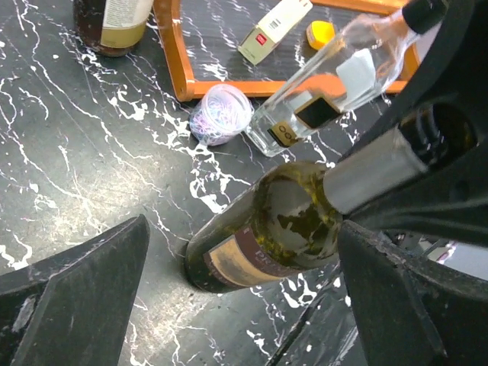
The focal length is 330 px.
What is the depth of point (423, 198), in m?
0.14
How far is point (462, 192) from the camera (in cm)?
11.9
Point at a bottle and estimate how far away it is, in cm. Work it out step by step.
Pixel: (353, 69)
Edges: (325, 45), (373, 97)
Span in pixels = √((373 - 325)² + (97 - 45)²) = 71 px
True span ≈ 6.5 cm
Depth = focal length × true span / span in pixels = 330 × 6.5 / 71 = 30.2 cm
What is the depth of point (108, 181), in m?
0.34
